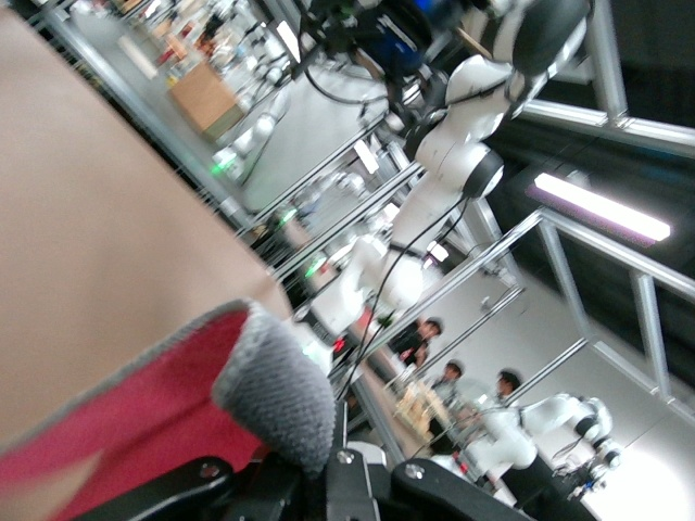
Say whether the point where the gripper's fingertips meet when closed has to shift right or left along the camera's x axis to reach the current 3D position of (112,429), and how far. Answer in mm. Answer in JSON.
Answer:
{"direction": "left", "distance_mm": 82}

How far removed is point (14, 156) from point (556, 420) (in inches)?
72.22

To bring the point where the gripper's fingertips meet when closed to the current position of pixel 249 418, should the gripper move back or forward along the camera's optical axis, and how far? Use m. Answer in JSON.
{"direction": "back", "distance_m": 0.056}

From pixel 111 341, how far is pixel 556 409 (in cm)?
164.7

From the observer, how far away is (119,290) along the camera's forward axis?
2.098ft

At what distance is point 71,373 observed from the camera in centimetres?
44.2

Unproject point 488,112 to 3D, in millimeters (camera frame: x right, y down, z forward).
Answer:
(238, -265, 726)

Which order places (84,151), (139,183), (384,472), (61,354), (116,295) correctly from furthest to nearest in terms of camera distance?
(139,183) > (84,151) > (116,295) > (61,354) > (384,472)

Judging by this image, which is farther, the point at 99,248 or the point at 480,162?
the point at 480,162

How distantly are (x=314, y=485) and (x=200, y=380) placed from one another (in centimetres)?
6.2

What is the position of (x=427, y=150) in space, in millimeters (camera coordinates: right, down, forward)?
(149, -224, 818)

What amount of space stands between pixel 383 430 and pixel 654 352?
4.204 feet

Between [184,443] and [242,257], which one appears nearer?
[184,443]

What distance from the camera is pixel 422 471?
0.356ft

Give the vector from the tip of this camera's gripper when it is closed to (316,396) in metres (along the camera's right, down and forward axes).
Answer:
(0.001, -0.026, -0.047)

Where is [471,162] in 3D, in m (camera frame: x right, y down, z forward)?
(0.227, -0.194, 0.790)

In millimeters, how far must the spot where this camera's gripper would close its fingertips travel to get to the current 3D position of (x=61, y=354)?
416

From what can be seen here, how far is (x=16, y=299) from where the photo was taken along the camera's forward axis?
44.8cm

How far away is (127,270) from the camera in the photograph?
707mm

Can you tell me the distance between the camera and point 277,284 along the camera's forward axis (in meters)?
1.724

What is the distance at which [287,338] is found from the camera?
0.117 m

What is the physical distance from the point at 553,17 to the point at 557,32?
19 millimetres

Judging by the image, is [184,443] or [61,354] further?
[61,354]

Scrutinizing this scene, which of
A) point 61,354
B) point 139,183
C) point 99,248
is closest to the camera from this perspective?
point 61,354

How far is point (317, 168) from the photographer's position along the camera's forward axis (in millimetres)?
2452

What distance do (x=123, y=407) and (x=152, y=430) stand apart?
15 millimetres

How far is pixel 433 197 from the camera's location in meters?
0.885
